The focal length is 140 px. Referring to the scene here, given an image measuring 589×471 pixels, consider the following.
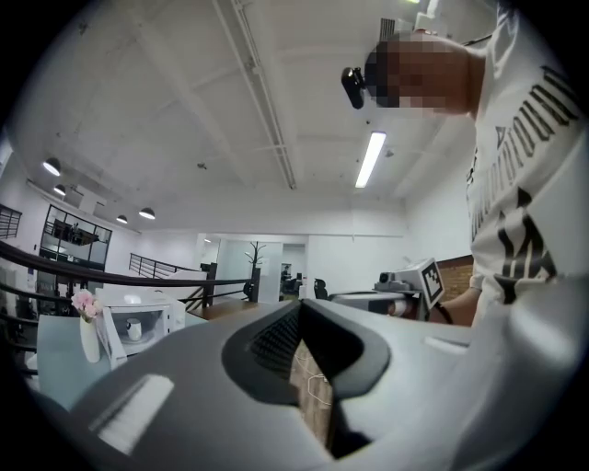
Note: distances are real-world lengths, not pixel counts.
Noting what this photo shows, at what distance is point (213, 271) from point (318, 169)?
394.8 centimetres

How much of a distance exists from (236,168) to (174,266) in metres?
3.744

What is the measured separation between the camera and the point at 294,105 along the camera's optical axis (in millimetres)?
1696

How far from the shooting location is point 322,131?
2.109 meters

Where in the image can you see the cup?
(134, 327)

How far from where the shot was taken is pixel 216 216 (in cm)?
380.3

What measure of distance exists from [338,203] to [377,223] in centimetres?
113.0

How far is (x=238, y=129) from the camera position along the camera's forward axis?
7.059 ft

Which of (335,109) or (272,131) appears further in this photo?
(272,131)

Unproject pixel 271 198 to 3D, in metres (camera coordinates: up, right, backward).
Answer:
(0.992, -0.675, -3.721)

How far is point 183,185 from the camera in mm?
3686

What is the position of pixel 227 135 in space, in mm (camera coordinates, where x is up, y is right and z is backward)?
(1985, -1380, -2276)

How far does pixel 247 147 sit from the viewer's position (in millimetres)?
2595

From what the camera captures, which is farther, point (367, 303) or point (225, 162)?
point (225, 162)

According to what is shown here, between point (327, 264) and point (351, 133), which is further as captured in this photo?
point (327, 264)

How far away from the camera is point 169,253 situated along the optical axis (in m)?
3.961

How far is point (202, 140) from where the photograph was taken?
229.5cm

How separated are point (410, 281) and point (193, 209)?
5285 millimetres
